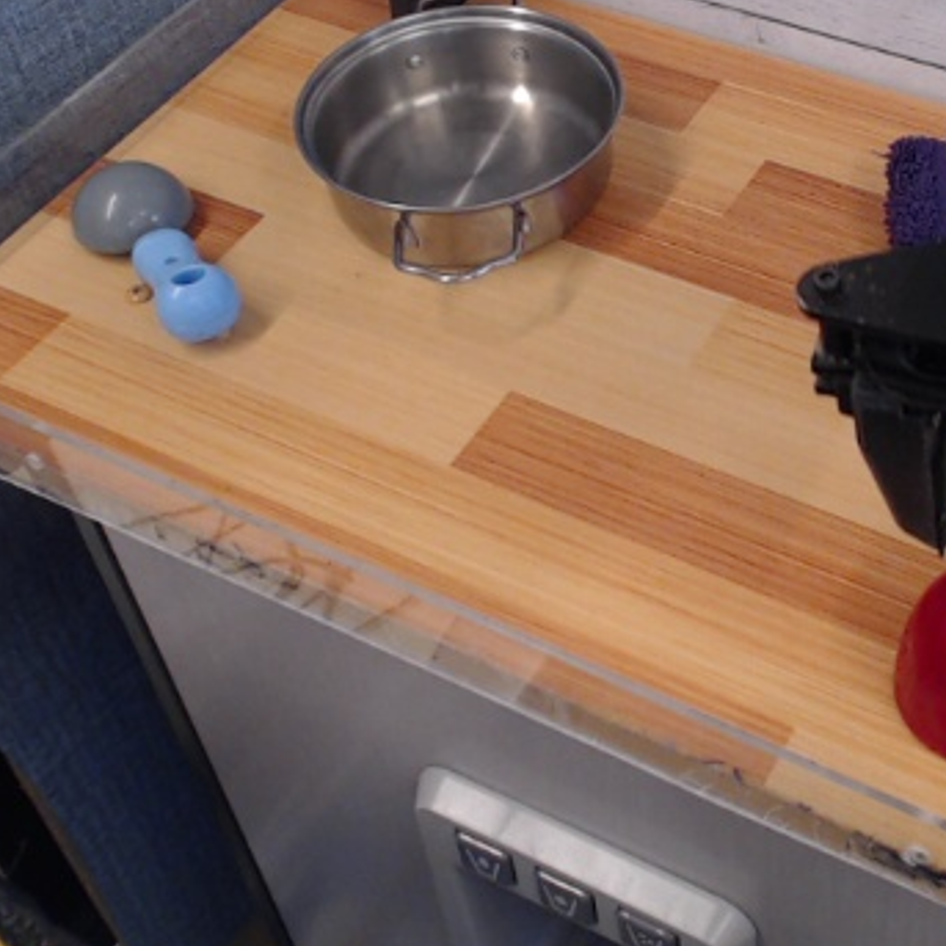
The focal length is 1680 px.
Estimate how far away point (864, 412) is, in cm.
31.7
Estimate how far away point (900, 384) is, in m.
0.315
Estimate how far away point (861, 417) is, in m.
0.320
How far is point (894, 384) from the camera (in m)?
0.315
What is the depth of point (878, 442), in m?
0.323
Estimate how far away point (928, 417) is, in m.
0.315
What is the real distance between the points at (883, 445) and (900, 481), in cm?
1.2
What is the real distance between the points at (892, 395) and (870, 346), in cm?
1.1
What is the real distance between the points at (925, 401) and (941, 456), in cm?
2.2
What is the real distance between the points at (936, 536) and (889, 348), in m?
0.051
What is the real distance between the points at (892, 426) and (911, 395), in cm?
0.7
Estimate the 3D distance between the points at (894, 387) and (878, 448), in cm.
1.6
